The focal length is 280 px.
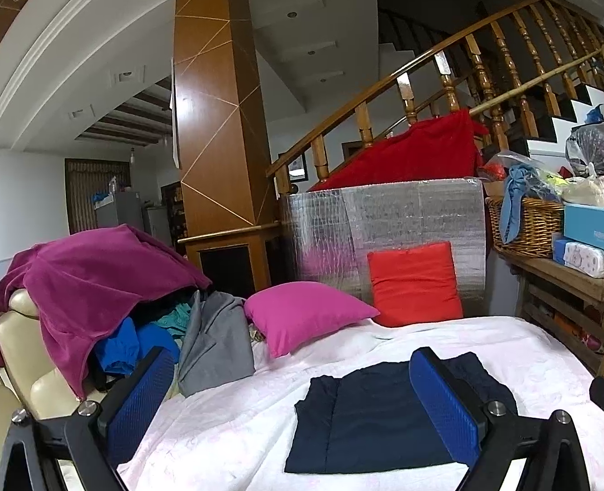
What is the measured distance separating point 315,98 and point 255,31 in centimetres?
214.8

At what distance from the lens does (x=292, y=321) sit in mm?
842

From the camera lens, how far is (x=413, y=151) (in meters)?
1.21

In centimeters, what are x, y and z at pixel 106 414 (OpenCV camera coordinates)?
(-6.1, 5.1, 5.9)

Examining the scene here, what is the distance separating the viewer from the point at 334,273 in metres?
1.39

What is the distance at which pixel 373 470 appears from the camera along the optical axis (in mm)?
368

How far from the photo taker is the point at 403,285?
1163 millimetres

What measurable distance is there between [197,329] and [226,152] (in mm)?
792

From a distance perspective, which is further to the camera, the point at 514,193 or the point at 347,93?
the point at 347,93

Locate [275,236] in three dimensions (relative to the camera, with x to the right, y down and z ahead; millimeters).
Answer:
(-131, -46, 1394)

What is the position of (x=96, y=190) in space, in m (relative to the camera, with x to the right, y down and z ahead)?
(-3.550, -1.058, 3.837)

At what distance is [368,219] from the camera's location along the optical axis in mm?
1305

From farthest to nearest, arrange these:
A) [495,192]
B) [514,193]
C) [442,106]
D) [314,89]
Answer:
1. [314,89]
2. [442,106]
3. [495,192]
4. [514,193]

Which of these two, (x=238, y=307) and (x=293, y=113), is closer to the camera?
(x=238, y=307)

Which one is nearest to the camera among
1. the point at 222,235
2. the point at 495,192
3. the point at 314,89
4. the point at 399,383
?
the point at 399,383

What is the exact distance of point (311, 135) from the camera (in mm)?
1358

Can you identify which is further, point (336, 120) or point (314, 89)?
point (314, 89)

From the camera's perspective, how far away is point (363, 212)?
1.30 m

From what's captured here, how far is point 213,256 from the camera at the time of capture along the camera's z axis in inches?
50.98

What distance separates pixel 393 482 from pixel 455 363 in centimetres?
35.1

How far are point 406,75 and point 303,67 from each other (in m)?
2.75

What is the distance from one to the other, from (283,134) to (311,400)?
4767mm

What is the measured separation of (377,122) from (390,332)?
3821 millimetres
